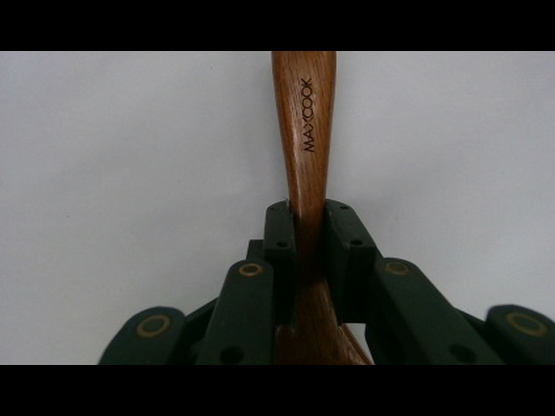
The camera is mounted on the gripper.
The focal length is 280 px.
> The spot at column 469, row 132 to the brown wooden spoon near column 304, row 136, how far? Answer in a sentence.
The spot at column 469, row 132 and the brown wooden spoon near column 304, row 136 are 86 millimeters apart.
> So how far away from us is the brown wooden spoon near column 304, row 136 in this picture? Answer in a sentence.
Along the camera's viewing axis, the brown wooden spoon near column 304, row 136 is 87 millimeters out.
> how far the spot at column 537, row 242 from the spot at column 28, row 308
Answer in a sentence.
The estimated distance from the spot at column 28, row 308 to the spot at column 537, row 242 is 210 millimeters.
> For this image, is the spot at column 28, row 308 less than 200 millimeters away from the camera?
Yes
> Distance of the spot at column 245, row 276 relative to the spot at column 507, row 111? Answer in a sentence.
As the crow flies, the spot at column 507, row 111 to the spot at column 245, row 276 is 140 millimeters.
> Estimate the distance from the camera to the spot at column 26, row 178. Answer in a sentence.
The z-distance from the camera to the spot at column 26, row 178 is 113 millimeters.
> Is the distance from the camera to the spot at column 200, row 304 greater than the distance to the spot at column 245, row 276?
Yes
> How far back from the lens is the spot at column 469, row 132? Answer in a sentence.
The depth of the spot at column 469, row 132 is 125 millimeters.
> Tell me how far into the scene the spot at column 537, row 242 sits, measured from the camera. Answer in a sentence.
By my estimate, the spot at column 537, row 242 is 122 millimeters from the camera.
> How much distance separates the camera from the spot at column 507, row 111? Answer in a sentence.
Along the camera's viewing axis, the spot at column 507, row 111 is 127 millimeters out.
